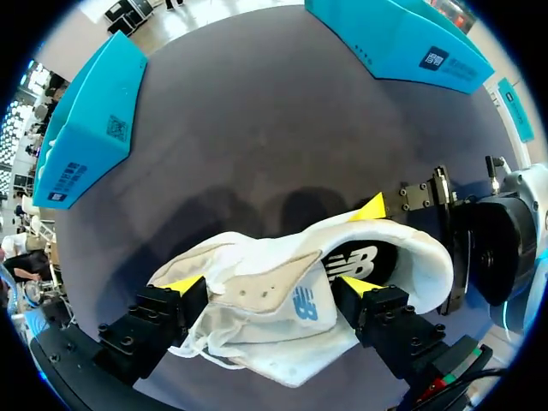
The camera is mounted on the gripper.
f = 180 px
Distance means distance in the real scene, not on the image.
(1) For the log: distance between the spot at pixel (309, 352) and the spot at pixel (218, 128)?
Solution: roughly 24.7 cm
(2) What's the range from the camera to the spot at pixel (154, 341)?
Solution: roughly 4.2 cm
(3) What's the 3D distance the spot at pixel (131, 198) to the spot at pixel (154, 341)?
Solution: roughly 25.4 cm
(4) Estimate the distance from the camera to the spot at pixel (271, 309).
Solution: roughly 7.7 cm
